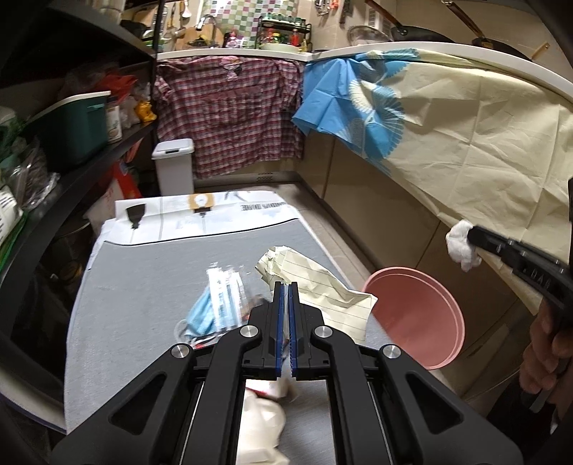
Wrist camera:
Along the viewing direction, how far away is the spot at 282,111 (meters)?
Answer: I'd say 1.074 m.
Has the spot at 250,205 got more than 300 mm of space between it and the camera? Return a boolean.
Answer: true
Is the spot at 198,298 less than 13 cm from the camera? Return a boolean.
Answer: false
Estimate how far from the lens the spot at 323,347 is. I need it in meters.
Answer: 0.073 m.
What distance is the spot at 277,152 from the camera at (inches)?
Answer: Depth: 47.1 in.
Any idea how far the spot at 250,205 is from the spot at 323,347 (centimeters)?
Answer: Straight line: 45.9 cm.
